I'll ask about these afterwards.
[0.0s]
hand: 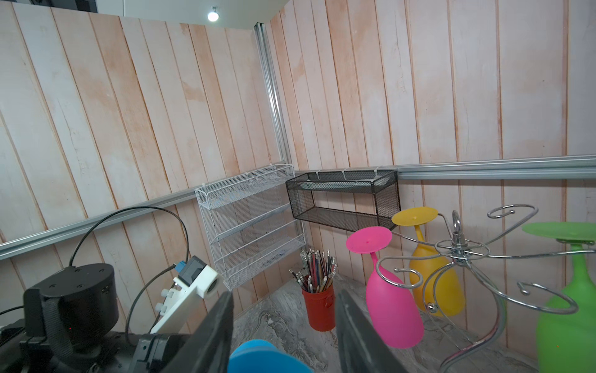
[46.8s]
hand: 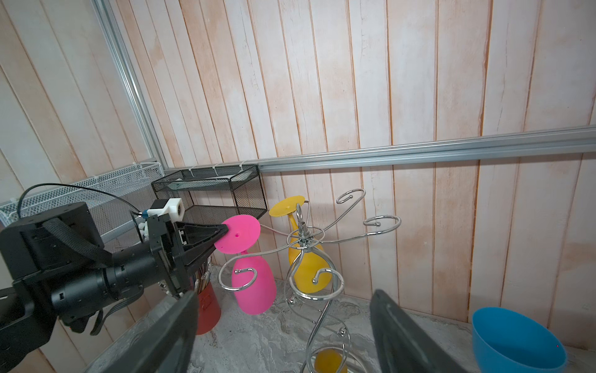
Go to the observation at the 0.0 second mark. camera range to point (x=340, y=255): 81 cm.
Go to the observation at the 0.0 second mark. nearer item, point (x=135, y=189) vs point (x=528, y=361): Point (x=528, y=361).
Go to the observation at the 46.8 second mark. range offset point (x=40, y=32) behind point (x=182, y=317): 47 cm.
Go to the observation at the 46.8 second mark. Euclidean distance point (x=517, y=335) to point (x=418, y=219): 21 cm.
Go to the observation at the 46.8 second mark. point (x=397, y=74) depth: 40 cm.
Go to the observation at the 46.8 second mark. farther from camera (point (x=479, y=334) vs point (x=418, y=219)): Point (x=418, y=219).
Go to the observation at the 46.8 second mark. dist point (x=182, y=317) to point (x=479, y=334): 44 cm.
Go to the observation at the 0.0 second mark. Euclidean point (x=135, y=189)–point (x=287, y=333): 59 cm.
